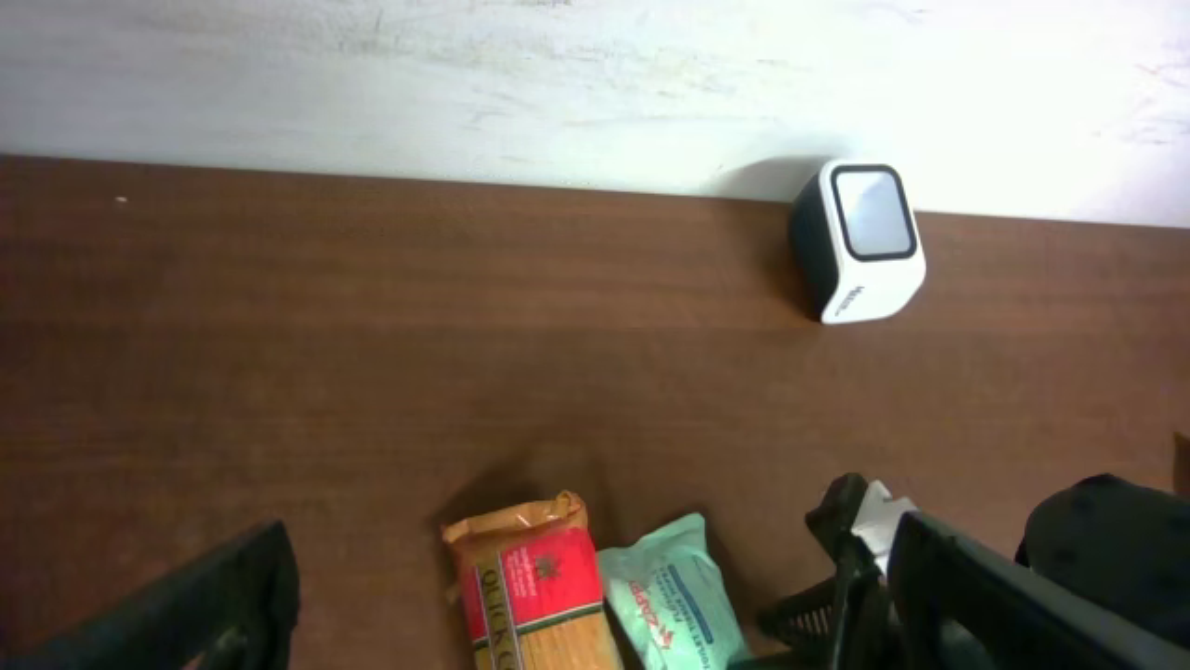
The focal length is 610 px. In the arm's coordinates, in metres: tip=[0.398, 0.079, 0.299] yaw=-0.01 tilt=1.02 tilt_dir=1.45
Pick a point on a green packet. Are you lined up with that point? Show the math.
Green packet: at (662, 577)
Where the gripper would land if it went straight down: (500, 667)
Error right in the image ~ 0.092 m
Error up in the image ~ 0.048 m
Image right, in the arm's axes = (cos(yaw), sin(yaw)) = (cos(-0.01), sin(-0.01)) = (1.000, -0.010)
Image up, in the arm's axes = (-sin(yaw), cos(yaw)) = (0.010, 1.000)
Move = error right * image right + error up * image up = 0.092 * (1.000, -0.010) + 0.048 * (0.010, 1.000) = (0.092, 0.047) m
New position = tip + move = (0.398, 0.079) + (0.092, 0.047) = (0.490, 0.126) m
Length of the move = sqrt(0.092**2 + 0.047**2) = 0.103 m
Lined up (within 0.02 m)? 0.103 >= 0.02, so no
